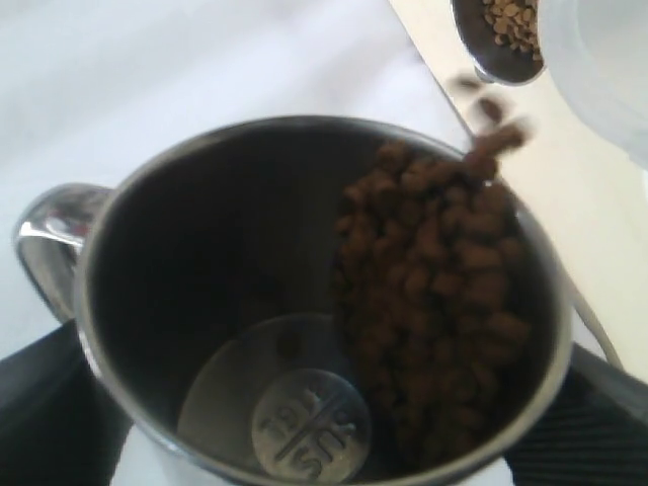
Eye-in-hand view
Q1. Could you estimate how much farther the surface at 107,169 is from the camera than the surface at 593,171? (Unit: inches)
A1. 3.2 inches

Q2. Could you estimate how much farther the surface at 313,224 is from the camera than the surface at 136,199? (Unit: inches)
A2. 1.3 inches

Q3. Could you estimate how much farther the surface at 496,17 is from the camera than the surface at 234,313? (Unit: inches)
A3. 6.1 inches

Q4. How far do you reckon the surface at 313,224 is from the surface at 593,171? (Unit: inches)
A4. 12.8 inches

Q5. If I'm looking through this camera, how far away is the surface at 534,31? (Unit: inches)
A5. 11.1 inches

Q6. How far is the surface at 107,169 to the surface at 234,313? (Unit: inches)
A6. 14.7 inches

